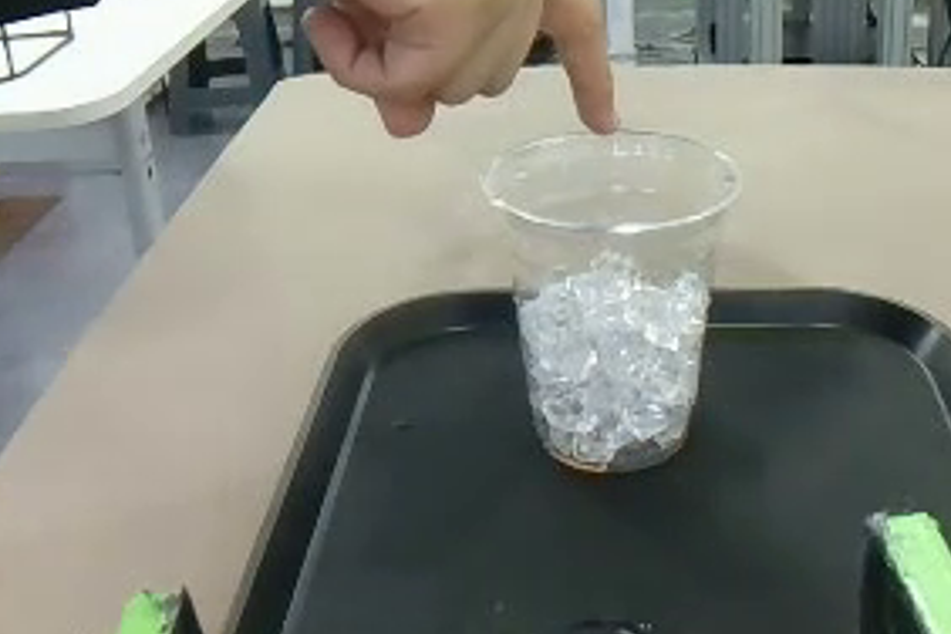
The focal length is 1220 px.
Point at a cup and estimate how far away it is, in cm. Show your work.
Location: (591, 372)
Edge pixels: (610, 136), (610, 470)
Size in pixels = 470 - 136 = 334 px
True size ~ 12.3 cm
Depth = focal length * true size / size in pixels = 1220 * 12.3 / 334 = 44.9 cm
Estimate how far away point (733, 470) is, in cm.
44.1
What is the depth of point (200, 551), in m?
0.41
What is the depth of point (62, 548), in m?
0.41
